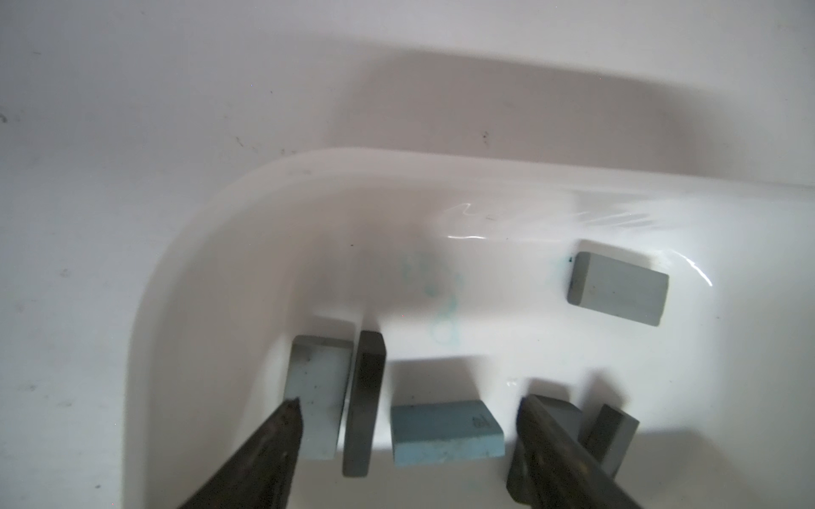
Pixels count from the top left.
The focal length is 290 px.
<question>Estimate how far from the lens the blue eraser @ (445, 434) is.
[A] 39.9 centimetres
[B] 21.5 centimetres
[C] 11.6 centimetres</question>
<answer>[C]</answer>
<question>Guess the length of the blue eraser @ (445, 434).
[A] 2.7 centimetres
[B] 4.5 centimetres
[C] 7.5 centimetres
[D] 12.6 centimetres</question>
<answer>[B]</answer>
